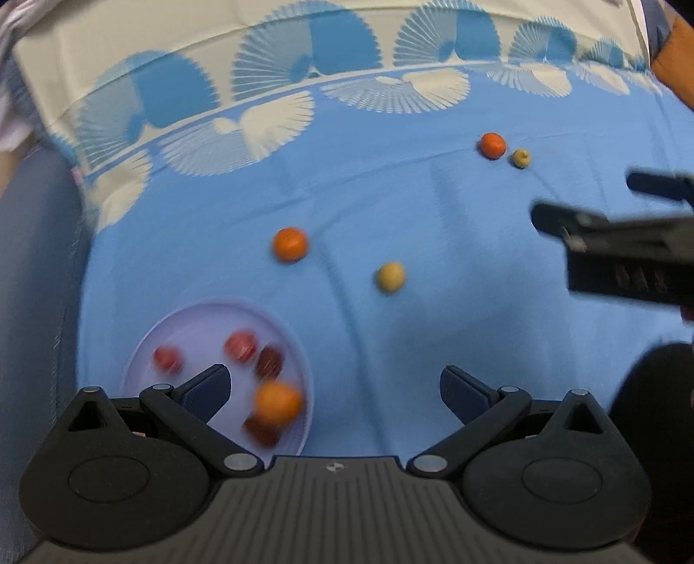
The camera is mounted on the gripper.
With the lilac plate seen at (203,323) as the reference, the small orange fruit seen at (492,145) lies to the right in the picture.
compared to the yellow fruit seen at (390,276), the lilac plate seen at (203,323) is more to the left in this shot.
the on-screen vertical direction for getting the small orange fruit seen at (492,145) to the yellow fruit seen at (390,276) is down
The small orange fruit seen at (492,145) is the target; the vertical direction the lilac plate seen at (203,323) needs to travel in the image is up.
